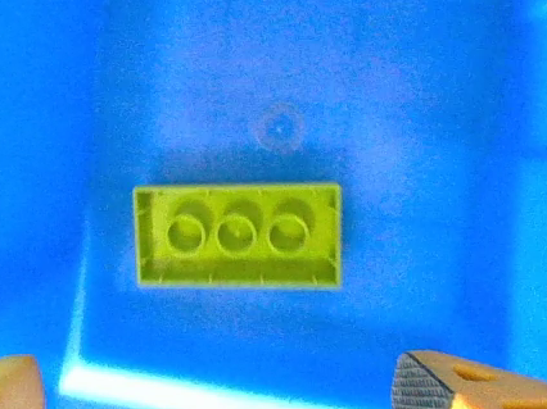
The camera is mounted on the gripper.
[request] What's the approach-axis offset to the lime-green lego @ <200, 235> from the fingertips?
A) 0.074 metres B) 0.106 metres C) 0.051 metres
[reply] A
